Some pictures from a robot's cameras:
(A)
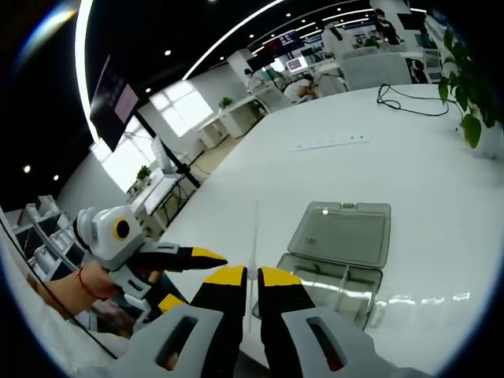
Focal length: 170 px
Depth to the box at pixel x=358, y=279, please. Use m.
The box at pixel x=358, y=279 sits about 0.19 meters away.
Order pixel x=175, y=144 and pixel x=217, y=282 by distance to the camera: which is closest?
Should be pixel x=217, y=282.
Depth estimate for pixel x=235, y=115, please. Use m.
3.70 meters.
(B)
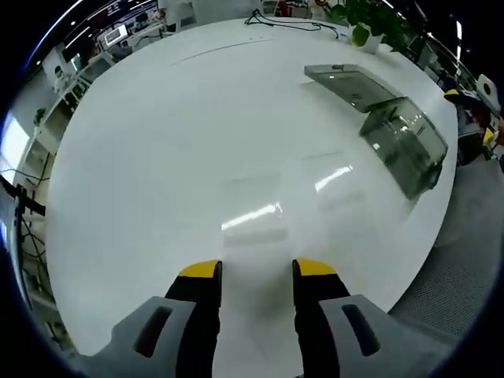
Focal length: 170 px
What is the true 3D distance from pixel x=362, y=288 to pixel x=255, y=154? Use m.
Straight line: 0.17 meters.
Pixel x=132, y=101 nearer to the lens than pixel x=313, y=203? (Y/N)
N
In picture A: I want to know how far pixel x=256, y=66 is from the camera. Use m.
Estimated at 2.93 meters.
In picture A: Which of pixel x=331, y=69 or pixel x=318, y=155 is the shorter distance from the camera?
pixel x=318, y=155
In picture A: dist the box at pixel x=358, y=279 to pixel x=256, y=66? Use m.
About 4.01 meters apart.
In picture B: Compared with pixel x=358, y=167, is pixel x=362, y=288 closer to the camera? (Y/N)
Y
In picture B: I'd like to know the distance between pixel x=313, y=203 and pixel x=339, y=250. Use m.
Around 0.05 meters, point to point.
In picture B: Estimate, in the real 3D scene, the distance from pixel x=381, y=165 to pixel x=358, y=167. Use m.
Estimated: 0.04 meters.
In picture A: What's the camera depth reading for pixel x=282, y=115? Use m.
It's roughly 0.98 meters from the lens.
